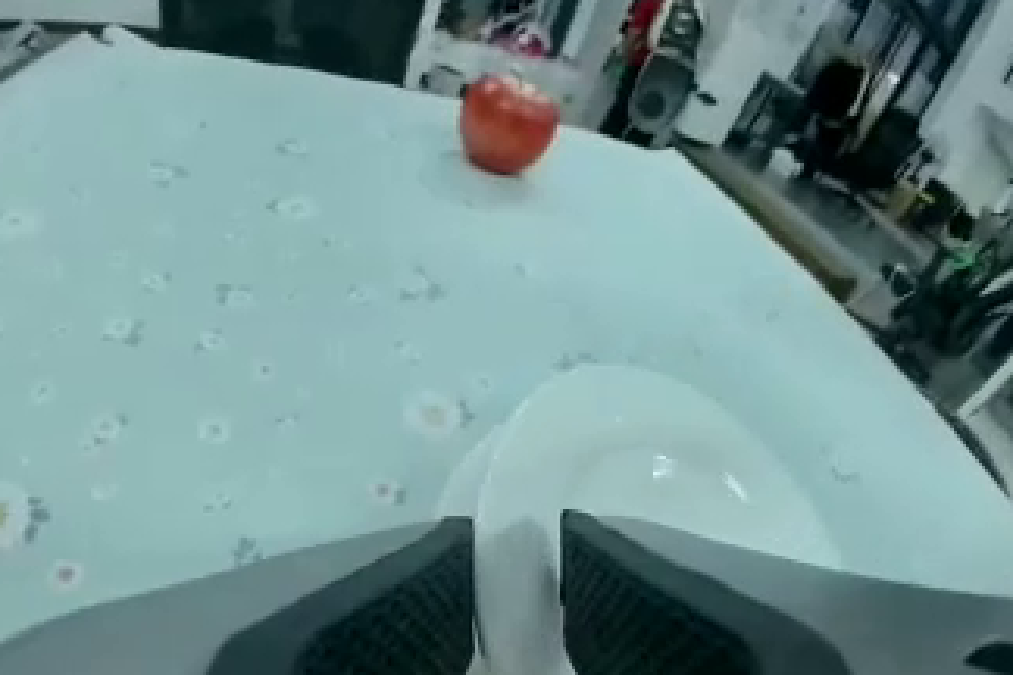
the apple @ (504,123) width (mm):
79
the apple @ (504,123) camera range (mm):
351
